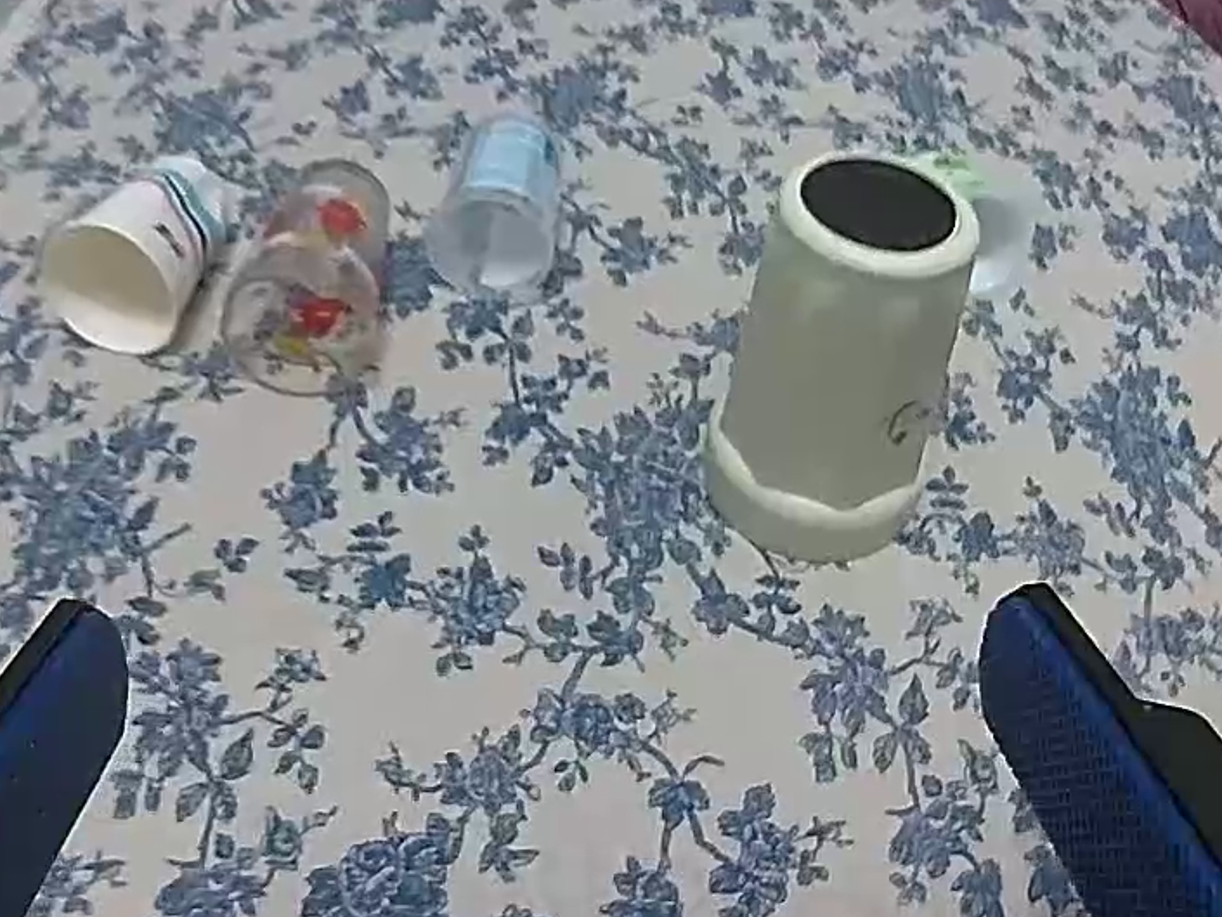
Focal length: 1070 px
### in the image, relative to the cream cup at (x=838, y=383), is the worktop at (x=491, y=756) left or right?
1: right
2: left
2: left

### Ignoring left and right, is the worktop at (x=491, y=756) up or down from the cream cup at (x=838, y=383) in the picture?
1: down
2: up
1: down

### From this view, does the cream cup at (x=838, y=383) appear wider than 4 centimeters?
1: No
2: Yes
2: Yes

